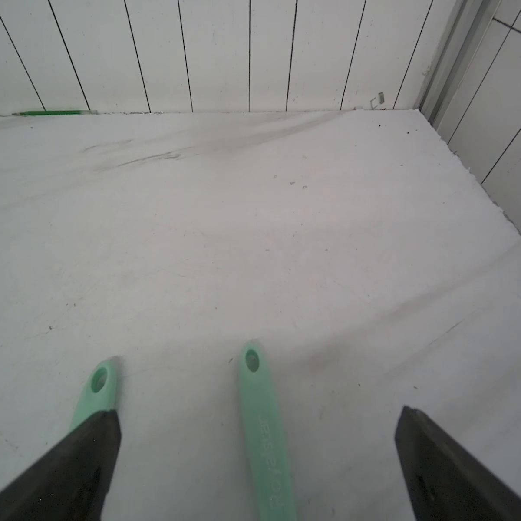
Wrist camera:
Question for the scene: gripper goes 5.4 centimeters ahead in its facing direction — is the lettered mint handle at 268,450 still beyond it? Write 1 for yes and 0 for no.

0

